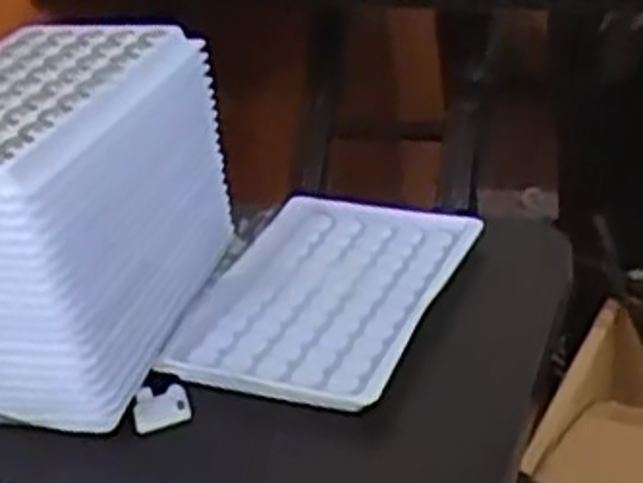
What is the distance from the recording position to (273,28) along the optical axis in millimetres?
908

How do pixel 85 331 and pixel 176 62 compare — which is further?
pixel 176 62

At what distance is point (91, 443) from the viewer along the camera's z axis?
17.25 inches

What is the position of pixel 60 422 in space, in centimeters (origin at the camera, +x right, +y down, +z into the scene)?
(-9.8, 6.8, 44.2)

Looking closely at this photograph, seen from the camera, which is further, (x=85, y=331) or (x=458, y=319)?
(x=458, y=319)

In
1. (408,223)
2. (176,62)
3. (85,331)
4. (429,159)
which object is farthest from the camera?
(429,159)

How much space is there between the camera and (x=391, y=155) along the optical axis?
100.9 centimetres

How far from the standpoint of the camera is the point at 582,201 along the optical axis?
88.7cm

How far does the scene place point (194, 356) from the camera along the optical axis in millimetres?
457

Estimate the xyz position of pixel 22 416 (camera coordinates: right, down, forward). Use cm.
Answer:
(-11.3, 6.6, 44.6)

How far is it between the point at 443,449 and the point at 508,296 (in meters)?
0.087

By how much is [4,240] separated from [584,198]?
576 millimetres

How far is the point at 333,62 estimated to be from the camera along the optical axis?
90.0 centimetres

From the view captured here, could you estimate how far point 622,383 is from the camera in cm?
68.9

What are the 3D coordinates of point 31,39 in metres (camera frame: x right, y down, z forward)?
(-0.122, -0.086, 0.490)

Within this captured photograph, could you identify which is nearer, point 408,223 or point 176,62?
point 176,62

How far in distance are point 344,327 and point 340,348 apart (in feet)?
0.044

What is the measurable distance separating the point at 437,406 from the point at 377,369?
0.118 metres

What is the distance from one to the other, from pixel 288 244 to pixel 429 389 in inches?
3.94

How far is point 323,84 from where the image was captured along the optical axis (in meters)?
0.919

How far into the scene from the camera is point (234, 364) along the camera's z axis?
1.473 feet

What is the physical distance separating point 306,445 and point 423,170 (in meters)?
0.619

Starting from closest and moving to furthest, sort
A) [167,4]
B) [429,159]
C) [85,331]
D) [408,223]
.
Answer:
[85,331] → [408,223] → [167,4] → [429,159]
